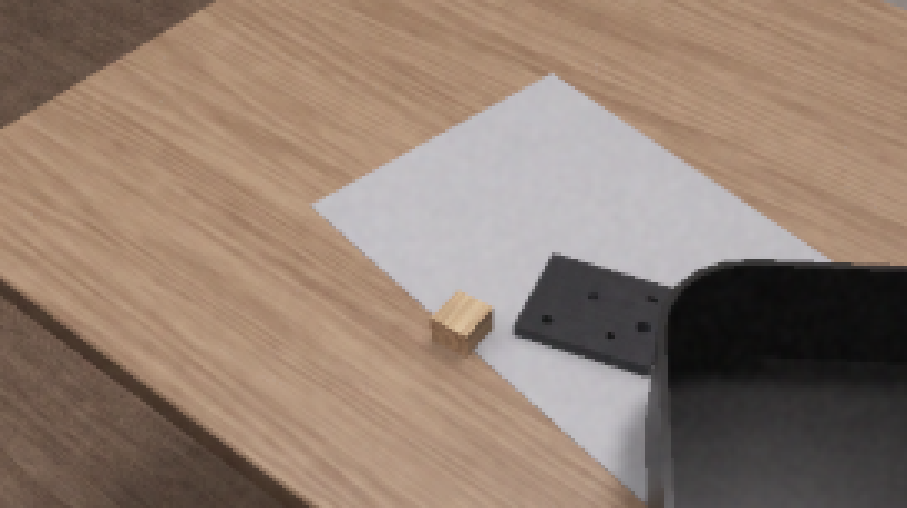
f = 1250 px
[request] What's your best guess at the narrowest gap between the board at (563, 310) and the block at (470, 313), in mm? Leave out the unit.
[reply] 14
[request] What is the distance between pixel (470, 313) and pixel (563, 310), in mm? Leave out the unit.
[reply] 64
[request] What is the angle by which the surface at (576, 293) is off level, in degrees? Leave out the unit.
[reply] 1
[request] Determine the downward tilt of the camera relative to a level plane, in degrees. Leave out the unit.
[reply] 45
